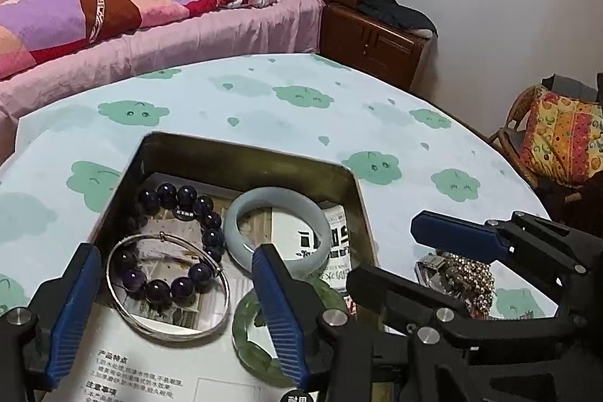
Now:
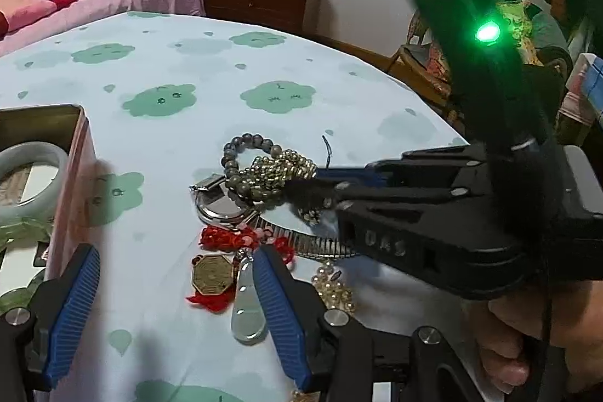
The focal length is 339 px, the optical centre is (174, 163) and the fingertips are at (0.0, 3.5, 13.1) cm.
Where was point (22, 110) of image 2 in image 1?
[285, 155]
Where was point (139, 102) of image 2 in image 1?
[356, 163]
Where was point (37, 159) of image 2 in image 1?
[277, 206]
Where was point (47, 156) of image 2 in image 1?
[295, 206]
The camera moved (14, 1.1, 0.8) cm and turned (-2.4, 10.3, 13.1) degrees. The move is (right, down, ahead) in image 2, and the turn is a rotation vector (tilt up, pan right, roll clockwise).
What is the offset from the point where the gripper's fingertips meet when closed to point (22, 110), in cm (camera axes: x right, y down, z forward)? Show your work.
Same point in image 1: (285, 155)
Lens distortion: too large to triangulate
Depth by eye: about 21.8 cm
Right of the camera: about -10.7 cm
Down from the camera: about -3.7 cm
From the fingertips = (right, down, depth) - fingertips = (-10.7, -3.7, 21.8) - (0.0, 3.5, 13.1) = (-10.7, -7.2, 8.7) cm
If I closed now, would that point be between the fingertips? no
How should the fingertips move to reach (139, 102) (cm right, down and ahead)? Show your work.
Same point in image 1: (356, 163)
Lens distortion: too large to triangulate
Depth by eye: about 29.4 cm
Right of the camera = (x - centre x) * depth / focal length = (139 - 174) * 29.4 / 339 = -3.0 cm
Down from the camera = (y - centre y) * depth / focal length = (102 - 163) * 29.4 / 339 = -5.3 cm
From the fingertips = (right, down, depth) - fingertips = (-3.0, -5.3, 29.4) - (0.0, 3.5, 13.1) = (-3.0, -8.8, 16.3) cm
If I closed now, would that point be between the fingertips? no
